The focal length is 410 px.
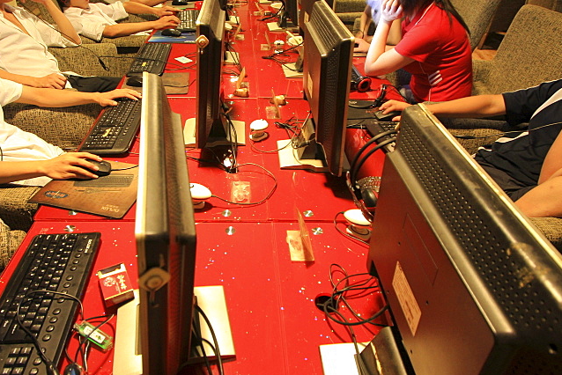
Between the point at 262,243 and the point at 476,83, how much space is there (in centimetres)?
188

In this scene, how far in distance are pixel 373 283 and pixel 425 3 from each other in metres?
1.50

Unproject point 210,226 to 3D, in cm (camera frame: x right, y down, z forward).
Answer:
(-21, 11, 117)

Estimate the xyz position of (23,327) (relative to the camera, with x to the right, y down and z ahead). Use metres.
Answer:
(-0.53, 0.29, 0.81)

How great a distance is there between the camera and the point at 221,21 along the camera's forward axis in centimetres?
143

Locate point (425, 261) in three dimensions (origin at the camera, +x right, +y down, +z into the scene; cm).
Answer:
(21, 11, 61)

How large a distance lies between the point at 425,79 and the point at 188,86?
3.94ft

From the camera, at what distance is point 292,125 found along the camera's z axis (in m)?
1.68

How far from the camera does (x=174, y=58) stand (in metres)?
2.28

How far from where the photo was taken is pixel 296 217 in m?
1.22

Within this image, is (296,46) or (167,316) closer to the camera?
(167,316)

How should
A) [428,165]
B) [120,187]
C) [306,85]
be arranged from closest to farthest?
[428,165] → [120,187] → [306,85]

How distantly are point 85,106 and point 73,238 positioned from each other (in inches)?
46.1

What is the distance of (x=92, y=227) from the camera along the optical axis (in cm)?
113

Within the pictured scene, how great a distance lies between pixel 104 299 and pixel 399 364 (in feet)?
2.07

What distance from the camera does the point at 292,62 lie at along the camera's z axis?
91.0 inches

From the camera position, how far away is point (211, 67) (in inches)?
48.6

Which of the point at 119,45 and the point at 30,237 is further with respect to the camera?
the point at 119,45

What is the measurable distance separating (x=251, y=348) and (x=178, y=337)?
0.24m

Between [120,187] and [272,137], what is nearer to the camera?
[120,187]

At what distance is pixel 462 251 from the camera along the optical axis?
53cm

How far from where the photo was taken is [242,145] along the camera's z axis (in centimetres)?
155

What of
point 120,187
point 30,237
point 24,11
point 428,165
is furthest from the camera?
point 24,11
